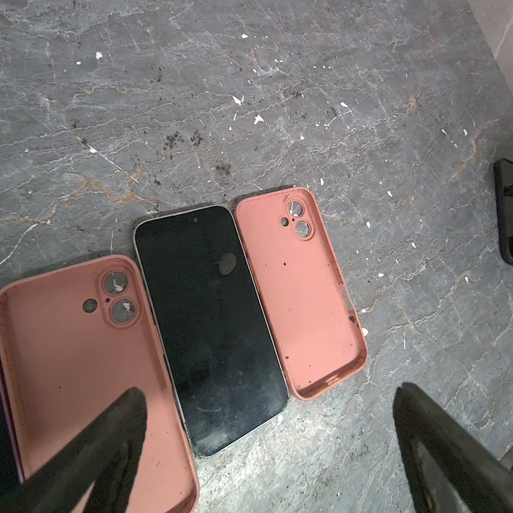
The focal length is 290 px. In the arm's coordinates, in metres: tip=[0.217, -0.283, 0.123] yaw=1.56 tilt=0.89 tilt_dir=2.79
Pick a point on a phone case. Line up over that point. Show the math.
Phone case: at (293, 264)
Spot straight below the gripper: (207, 384)
Error right in the image ≈ 0.066 m
Error up in the image ≈ 0.083 m
Image right, in the arm's axes = (cos(yaw), sin(yaw)) = (cos(1.56), sin(1.56)) = (0.011, 1.000)
Image up, in the arm's axes = (-sin(yaw), cos(yaw)) = (-1.000, 0.011)
Move = error right * image right + error up * image up = 0.066 * (0.011, 1.000) + 0.083 * (-1.000, 0.011) = (-0.082, 0.067) m
Target = tip + move = (0.217, -0.283) + (-0.082, 0.067) = (0.135, -0.216) m
Distance to move = sqrt((-0.082)^2 + 0.067^2) = 0.106 m
Lined up to begin with (within 0.02 m)? 0.106 >= 0.02, so no
